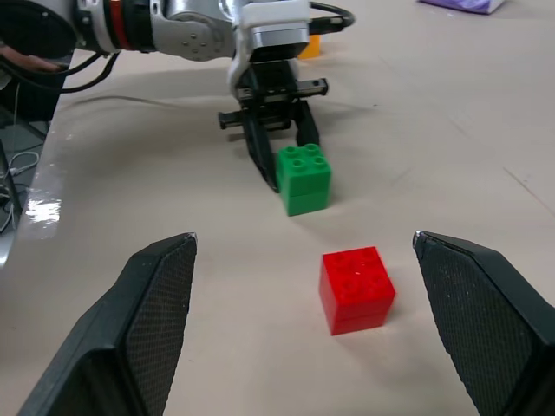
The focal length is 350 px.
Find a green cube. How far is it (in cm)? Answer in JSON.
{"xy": [303, 166], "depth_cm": 21.5}
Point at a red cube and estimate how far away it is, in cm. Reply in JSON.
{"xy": [357, 292], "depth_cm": 15.6}
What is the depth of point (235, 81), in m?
0.270
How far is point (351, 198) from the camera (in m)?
0.254
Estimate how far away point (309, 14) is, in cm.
21.6
